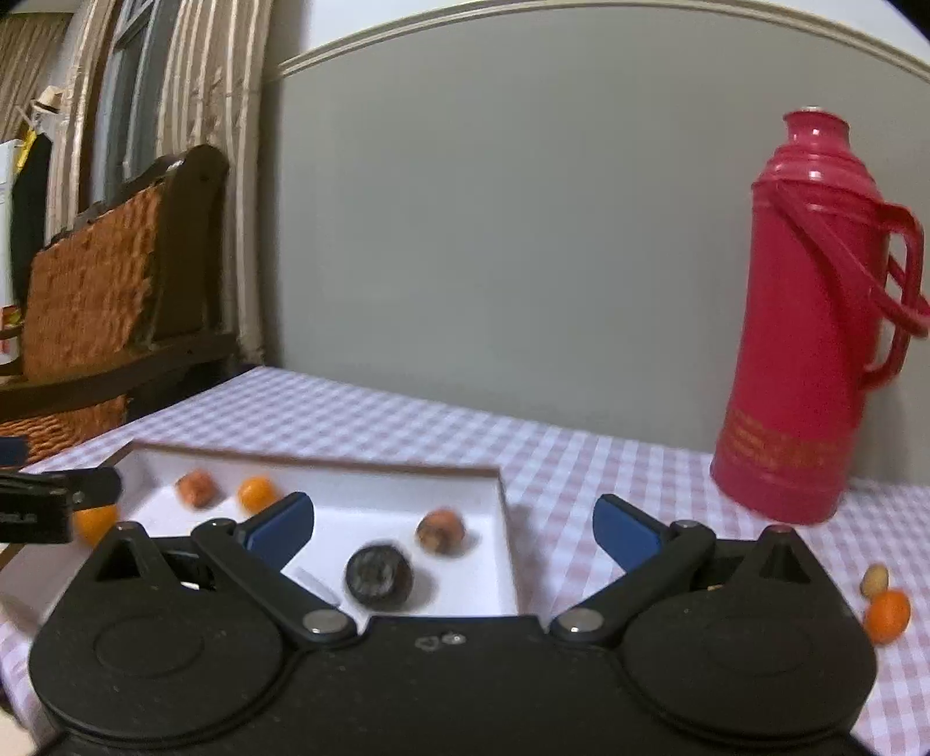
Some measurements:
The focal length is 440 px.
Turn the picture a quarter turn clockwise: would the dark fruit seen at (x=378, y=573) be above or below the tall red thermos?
above
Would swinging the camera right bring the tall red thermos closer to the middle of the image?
yes
